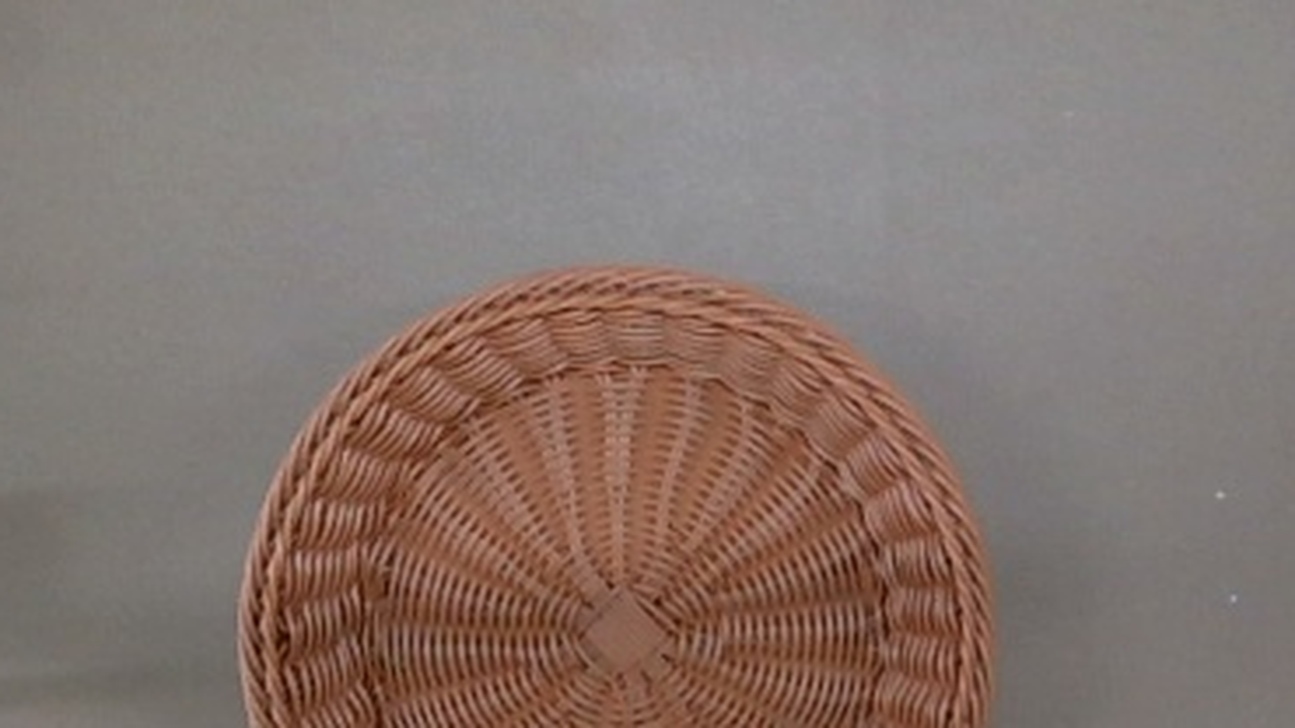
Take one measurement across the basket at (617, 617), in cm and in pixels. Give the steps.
Actual size ≈ 28.8 cm
Edge pixels: (243, 637), (988, 637)
Size in pixels = 988 − 243 = 745 px
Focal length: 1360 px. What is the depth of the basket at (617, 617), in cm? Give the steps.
Distance = focal length × actual size ÷ size in pixels = 1360 × 28.8 ÷ 745 = 52.6 cm
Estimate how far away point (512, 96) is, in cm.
54.5
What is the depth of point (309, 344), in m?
0.559
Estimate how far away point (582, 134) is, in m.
0.548
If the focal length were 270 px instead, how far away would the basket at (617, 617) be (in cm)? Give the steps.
Distance = focal length × actual size ÷ size in pixels = 270 × 28.8 ÷ 745 = 10.4 cm
